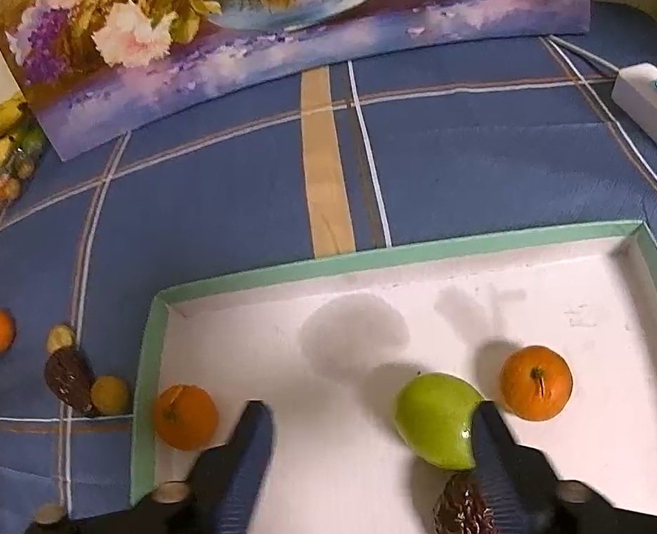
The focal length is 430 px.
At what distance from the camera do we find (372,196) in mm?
271

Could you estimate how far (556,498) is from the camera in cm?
6.2

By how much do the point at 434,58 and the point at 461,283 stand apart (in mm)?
231

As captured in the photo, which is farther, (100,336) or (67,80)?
(67,80)

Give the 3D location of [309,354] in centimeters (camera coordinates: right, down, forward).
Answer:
(-1.1, 4.7, 23.0)

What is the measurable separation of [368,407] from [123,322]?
7.13 inches

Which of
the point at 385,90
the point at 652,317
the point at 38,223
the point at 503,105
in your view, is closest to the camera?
the point at 652,317

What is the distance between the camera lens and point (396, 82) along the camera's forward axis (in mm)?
335

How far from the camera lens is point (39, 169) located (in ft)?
1.428

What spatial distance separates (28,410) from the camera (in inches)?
10.30

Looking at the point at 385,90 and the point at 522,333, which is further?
the point at 385,90

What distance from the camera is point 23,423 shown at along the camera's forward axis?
25.7 cm

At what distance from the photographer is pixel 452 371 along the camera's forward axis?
0.207m

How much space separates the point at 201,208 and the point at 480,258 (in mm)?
200

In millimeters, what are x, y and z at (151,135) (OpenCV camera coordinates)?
(-177, -132, 386)

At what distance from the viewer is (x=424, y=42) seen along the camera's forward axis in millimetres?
355

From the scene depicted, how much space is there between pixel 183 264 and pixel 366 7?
268 millimetres

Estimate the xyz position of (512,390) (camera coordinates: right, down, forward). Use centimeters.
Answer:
(8.2, 5.5, 17.3)

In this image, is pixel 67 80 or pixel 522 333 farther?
pixel 67 80

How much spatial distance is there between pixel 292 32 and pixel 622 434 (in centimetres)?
39.2

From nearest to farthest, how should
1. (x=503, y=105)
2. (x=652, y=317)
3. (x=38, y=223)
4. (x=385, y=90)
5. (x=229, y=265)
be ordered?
(x=652, y=317), (x=229, y=265), (x=503, y=105), (x=385, y=90), (x=38, y=223)

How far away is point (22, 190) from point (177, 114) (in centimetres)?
23.0

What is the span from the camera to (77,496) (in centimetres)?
21.8
